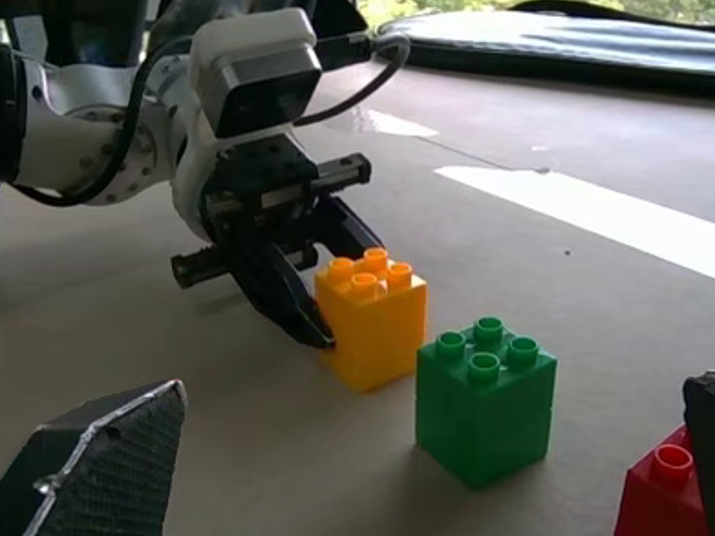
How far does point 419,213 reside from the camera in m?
0.418

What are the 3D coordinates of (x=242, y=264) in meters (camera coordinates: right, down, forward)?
(-0.048, -0.001, 0.307)

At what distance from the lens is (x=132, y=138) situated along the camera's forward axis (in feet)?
1.163

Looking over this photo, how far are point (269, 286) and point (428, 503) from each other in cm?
11.7

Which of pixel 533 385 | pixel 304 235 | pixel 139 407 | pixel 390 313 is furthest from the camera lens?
pixel 304 235

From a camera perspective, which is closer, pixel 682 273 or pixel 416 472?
pixel 416 472

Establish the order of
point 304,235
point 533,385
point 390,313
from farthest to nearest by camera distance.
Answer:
1. point 304,235
2. point 390,313
3. point 533,385

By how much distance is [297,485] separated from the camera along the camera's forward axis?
8.94 inches

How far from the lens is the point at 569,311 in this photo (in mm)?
315

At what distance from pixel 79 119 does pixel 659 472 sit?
0.294 meters

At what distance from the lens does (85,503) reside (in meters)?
0.070

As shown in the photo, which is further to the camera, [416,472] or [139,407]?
[416,472]

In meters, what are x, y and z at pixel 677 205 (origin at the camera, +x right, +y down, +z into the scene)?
(0.184, -0.036, 0.417)

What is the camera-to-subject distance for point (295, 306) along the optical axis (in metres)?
0.287

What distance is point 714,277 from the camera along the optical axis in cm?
34.0

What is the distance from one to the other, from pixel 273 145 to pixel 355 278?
0.092m

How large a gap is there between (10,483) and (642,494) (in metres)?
0.145

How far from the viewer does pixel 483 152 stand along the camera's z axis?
1.689 feet

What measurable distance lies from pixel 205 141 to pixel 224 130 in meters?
0.013

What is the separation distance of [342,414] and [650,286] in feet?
0.540

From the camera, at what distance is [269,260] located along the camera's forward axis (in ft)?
0.995

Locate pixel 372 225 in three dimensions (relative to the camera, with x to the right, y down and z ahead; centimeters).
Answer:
(0.8, -2.3, 40.8)
